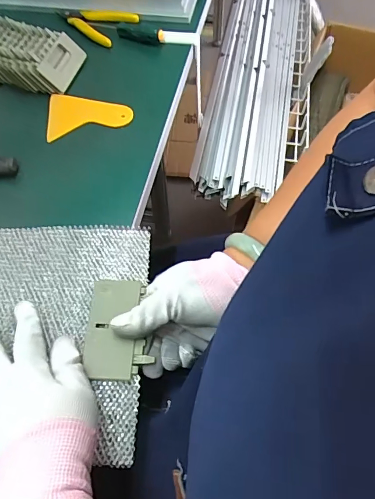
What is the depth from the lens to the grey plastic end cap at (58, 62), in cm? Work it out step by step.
Opposite edges: (75, 42), (48, 82)
True span across the view ≈ 6.2 cm
Span in the image = √((75 − 48)² + (82 − 42)²) = 48 px
Focal length ≈ 390 px
Depth = focal length × true span ÷ span in the image = 390 × 6.2 ÷ 48 = 50.4 cm
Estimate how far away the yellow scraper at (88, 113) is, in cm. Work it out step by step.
Opposite edges: (48, 111), (133, 119)
True span across the view ≈ 10.5 cm
Span in the image = √((133 − 48)² + (119 − 111)²) = 85 px
Depth = focal length × true span ÷ span in the image = 390 × 10.5 ÷ 85 = 48.2 cm
